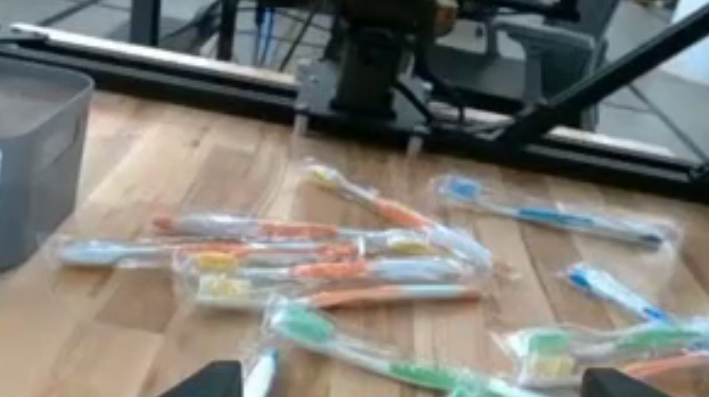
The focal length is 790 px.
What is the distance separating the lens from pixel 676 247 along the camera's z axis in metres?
0.643

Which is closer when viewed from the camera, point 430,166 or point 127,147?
point 127,147

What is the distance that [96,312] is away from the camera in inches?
16.01

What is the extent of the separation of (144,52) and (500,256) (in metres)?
0.455

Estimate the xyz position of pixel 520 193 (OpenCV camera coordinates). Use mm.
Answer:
(143, -3, 692)

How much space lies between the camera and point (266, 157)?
2.169 feet

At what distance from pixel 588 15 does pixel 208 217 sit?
71.02 inches

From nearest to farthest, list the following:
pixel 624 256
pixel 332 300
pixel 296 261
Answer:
1. pixel 332 300
2. pixel 296 261
3. pixel 624 256

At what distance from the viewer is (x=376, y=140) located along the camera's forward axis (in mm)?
743

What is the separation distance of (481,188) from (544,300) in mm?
185

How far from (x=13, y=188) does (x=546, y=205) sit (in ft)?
1.417

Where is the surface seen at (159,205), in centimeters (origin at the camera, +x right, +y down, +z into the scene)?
(-13.4, 0.6, 54.1)

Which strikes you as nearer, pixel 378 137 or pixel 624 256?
pixel 624 256

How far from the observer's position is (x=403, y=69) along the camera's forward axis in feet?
2.438

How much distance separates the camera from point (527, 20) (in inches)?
83.54

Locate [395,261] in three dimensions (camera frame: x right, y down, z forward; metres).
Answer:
(0.027, 0.042, 0.512)

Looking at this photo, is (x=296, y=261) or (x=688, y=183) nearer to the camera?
(x=296, y=261)

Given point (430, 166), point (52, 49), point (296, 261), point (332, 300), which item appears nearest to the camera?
point (332, 300)

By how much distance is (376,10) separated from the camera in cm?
69.8

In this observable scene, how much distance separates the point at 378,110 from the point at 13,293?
0.408 m

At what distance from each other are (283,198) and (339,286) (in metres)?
0.131

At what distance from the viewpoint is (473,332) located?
45.4 centimetres

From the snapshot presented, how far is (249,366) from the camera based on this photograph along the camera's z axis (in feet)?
1.265
